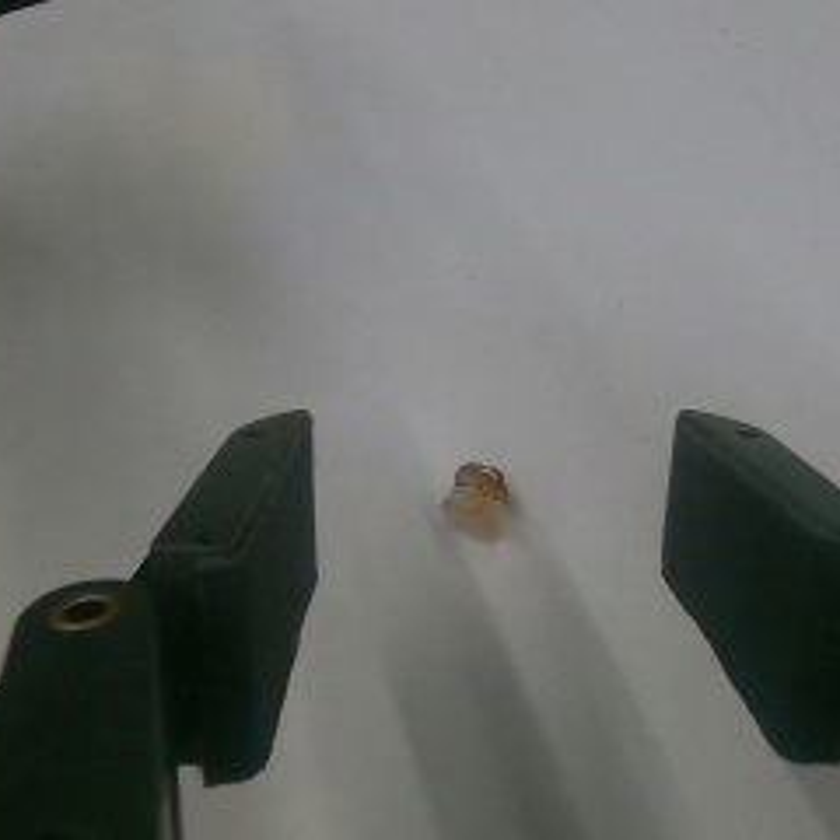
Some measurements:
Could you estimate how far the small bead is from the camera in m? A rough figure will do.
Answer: About 0.14 metres.
